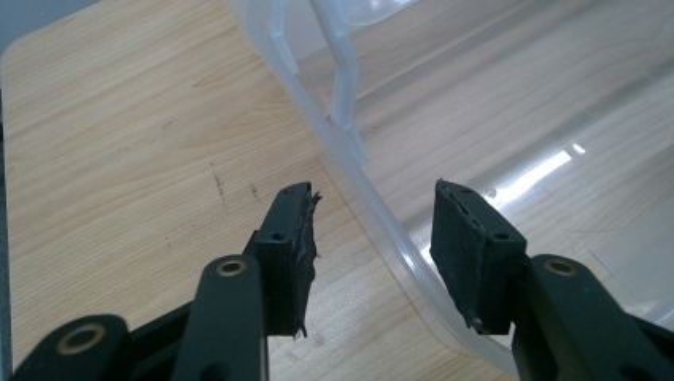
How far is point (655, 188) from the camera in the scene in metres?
0.188

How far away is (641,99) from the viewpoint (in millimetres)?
213

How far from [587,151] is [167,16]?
0.364 m

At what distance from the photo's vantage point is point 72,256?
0.228 meters

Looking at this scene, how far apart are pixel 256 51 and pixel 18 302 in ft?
0.790

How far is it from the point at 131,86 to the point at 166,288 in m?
0.185

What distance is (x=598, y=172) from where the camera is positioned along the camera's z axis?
19.7 centimetres

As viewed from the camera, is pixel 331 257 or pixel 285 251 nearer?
pixel 285 251

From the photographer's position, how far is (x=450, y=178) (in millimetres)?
210

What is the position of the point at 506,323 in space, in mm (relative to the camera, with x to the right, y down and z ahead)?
(39, 31, 79)

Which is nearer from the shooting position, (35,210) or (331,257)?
(331,257)

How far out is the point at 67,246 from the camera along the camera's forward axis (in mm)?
231

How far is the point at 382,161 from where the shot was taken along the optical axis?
0.730ft

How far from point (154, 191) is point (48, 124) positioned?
136 mm

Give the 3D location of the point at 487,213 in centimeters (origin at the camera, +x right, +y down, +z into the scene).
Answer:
(3.7, 0.6, 8.5)

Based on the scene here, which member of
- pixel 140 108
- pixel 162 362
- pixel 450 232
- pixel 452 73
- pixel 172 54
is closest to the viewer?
pixel 162 362

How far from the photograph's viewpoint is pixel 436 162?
0.709 feet

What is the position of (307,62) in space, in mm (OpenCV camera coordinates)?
(-24, -101, 272)

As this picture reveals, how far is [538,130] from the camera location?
0.705 ft

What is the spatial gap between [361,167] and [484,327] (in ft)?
0.499

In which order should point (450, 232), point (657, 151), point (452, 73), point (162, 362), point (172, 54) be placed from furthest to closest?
point (172, 54) > point (452, 73) > point (657, 151) > point (450, 232) > point (162, 362)

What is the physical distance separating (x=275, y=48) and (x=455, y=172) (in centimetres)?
12.8

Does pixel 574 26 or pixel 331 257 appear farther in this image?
pixel 574 26
